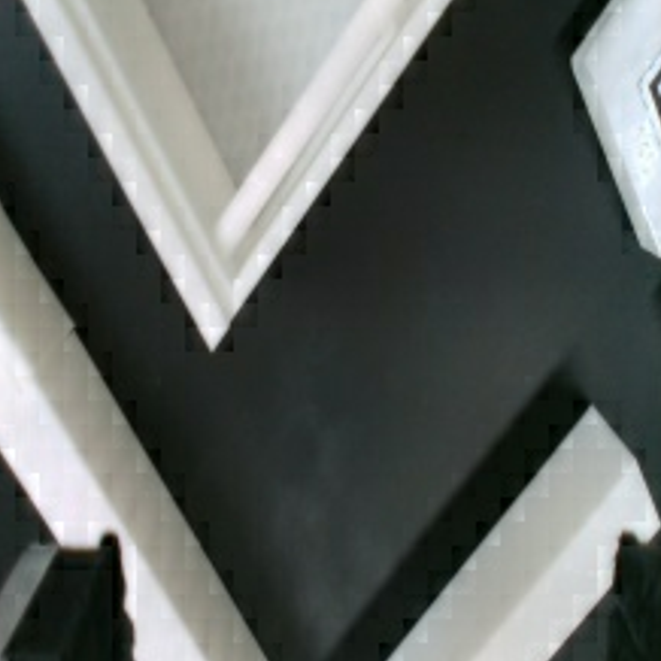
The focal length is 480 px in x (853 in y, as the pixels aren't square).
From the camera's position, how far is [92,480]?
17.1cm

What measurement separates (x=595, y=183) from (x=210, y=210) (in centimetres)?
14.7

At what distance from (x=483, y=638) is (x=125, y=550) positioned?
0.444 ft

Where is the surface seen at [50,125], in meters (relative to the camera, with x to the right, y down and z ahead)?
(-0.103, -0.042, 0.177)

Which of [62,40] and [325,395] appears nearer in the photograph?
[62,40]

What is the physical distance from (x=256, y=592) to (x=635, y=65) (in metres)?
0.19

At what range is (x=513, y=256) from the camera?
0.19 metres

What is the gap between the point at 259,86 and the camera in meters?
0.18

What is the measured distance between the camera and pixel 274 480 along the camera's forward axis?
0.20 m

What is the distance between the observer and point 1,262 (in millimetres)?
170

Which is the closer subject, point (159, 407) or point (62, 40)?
point (62, 40)

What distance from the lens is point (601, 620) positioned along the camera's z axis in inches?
8.63

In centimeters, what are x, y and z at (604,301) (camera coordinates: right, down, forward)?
(11.2, -0.7, 19.5)

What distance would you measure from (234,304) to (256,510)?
0.288ft

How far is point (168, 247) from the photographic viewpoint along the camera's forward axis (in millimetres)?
125

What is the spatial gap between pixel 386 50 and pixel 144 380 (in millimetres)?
126

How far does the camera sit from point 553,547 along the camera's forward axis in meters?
0.18

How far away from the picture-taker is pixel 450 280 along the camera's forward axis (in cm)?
19.1

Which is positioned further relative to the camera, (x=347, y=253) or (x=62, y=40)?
(x=347, y=253)

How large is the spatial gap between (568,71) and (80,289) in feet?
0.63

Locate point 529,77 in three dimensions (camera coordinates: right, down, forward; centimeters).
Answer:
(7.5, -5.4, 18.0)
